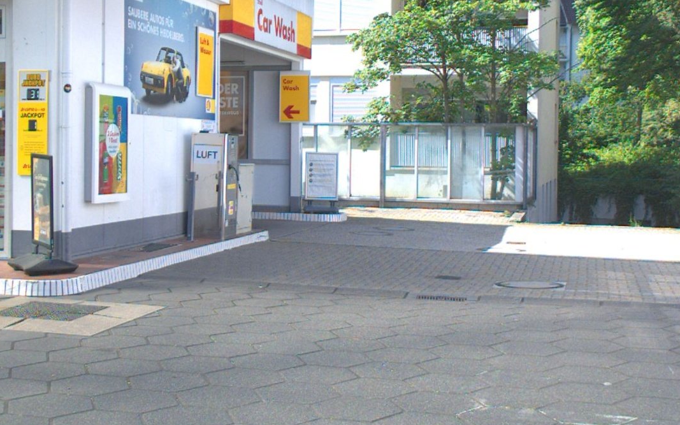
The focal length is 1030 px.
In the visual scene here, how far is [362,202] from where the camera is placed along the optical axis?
2599 cm

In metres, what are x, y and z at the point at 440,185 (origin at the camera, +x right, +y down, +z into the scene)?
(2.48, -0.64, 25.69)

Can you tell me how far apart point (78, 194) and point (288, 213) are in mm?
9025

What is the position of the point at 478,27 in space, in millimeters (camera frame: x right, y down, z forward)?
(3747, -4788, 27959)

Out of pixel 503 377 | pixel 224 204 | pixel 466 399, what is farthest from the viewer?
pixel 224 204

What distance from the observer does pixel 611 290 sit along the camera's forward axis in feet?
36.5

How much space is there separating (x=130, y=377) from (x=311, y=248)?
330 inches

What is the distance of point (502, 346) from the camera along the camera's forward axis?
775cm

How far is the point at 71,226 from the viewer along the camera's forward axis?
37.1ft

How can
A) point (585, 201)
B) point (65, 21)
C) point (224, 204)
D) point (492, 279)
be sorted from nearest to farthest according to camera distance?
point (65, 21), point (492, 279), point (224, 204), point (585, 201)

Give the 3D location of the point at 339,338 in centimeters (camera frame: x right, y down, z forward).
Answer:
(-1, 92, 802)

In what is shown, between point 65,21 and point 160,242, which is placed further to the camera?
point 160,242

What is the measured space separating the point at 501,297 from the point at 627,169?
2879 cm

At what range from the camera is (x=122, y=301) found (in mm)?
9601

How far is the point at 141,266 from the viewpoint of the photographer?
37.9 feet

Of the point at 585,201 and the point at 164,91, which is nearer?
the point at 164,91

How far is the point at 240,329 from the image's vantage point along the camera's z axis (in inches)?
327

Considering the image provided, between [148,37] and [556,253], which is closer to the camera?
[148,37]

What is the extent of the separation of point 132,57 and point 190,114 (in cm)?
215

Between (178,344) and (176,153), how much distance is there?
7.13m

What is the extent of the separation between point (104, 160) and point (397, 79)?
60.4 feet

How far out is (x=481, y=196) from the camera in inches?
994

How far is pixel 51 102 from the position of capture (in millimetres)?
11043
